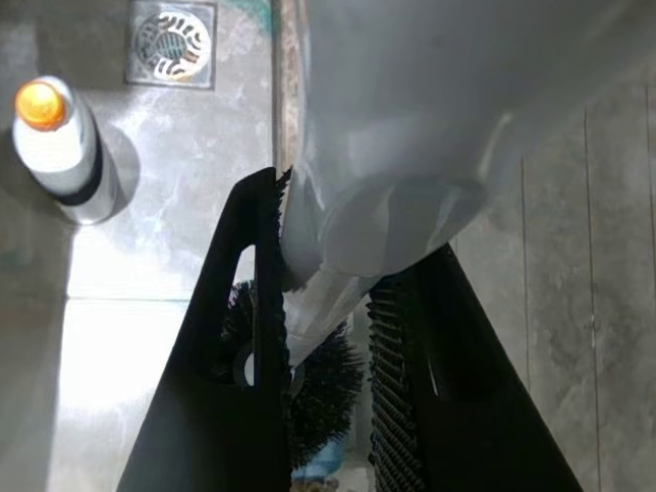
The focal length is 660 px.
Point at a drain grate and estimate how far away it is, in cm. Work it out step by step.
Location: (169, 42)
Opposite edges: (169, 86), (175, 0)
Size in the image = √((175 - 169)² + (86 - 0)²) = 86 px
Actual size ≈ 10.3 cm
Depth = focal length × actual size / size in the image = 660 × 10.3 / 86 = 79.0 cm
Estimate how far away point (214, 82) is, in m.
0.756
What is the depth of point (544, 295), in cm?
75.0
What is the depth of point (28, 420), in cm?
68.6
